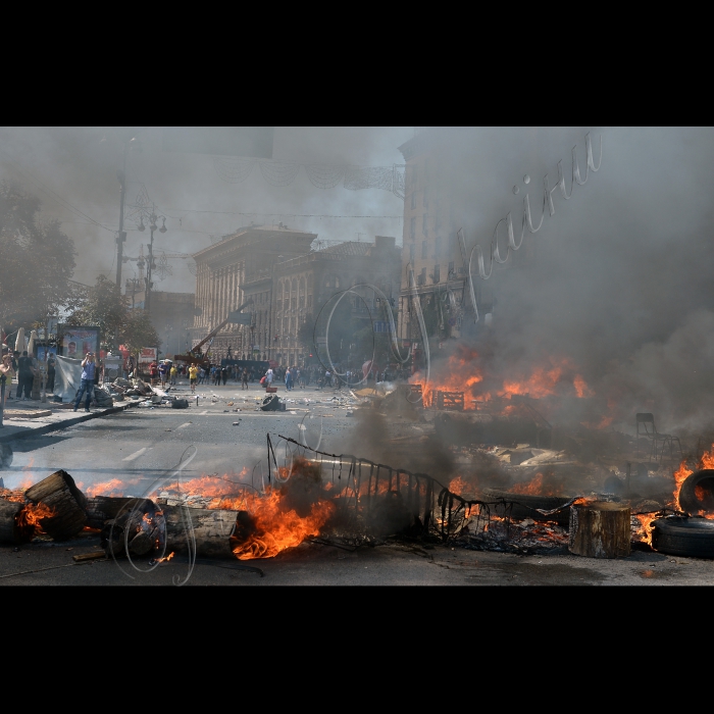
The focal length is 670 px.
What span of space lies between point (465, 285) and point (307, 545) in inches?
885

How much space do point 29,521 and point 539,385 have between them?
1439cm

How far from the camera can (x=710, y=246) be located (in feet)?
60.7

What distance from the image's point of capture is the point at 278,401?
20969mm

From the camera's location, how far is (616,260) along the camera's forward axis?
20719mm

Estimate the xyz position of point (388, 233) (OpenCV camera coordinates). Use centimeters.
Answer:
(118, -472, 2564)

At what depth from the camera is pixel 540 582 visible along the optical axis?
15.7ft

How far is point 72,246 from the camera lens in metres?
18.3

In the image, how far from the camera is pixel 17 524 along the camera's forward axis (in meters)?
5.20

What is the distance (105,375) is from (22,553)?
22219mm

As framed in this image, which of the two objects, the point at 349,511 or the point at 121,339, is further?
the point at 121,339

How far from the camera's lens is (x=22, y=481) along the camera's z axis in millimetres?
7426

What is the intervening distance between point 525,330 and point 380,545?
15898 mm

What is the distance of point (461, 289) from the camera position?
1087 inches

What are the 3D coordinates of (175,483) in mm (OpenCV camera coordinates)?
(-2102, 1474, 7820)

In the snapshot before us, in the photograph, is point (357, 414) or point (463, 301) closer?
point (357, 414)

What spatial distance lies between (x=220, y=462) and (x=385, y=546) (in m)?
4.56

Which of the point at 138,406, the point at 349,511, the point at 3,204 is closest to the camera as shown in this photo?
the point at 349,511

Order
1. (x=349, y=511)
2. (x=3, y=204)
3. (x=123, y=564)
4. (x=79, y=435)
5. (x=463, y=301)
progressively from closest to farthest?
(x=123, y=564), (x=349, y=511), (x=79, y=435), (x=3, y=204), (x=463, y=301)

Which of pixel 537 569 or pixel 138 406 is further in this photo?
pixel 138 406

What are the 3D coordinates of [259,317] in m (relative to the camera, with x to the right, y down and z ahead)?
(-5.41, -2.18, 37.44)

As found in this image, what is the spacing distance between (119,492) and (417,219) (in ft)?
68.6

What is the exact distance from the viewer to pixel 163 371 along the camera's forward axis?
37000mm
